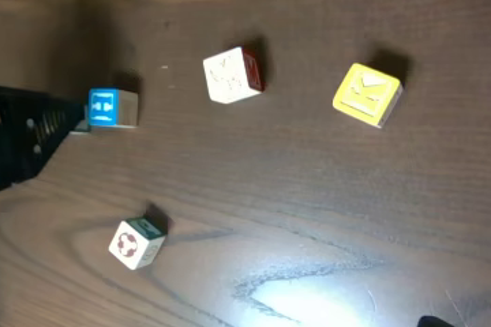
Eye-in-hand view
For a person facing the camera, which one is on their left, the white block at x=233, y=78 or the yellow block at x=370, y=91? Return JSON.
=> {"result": "the yellow block"}
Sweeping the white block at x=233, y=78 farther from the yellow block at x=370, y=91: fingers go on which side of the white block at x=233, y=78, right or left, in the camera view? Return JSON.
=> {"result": "right"}
